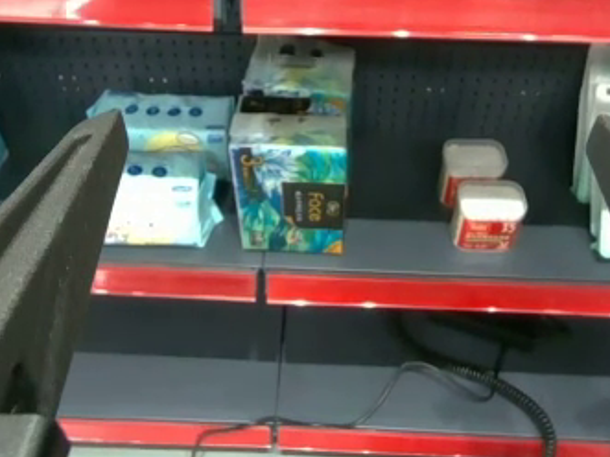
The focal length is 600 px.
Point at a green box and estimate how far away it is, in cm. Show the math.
Location: (293, 159)
Edge pixels: (233, 175), (347, 175)
Size in pixels = 347 − 233 = 114 px
Physical size ≈ 13.0 cm
Distance from the camera = focal length × physical size ÷ size in pixels = 600 × 13.0 ÷ 114 = 68.4 cm
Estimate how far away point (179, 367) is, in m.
1.030
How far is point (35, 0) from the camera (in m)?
0.501
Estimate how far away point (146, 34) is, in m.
0.867
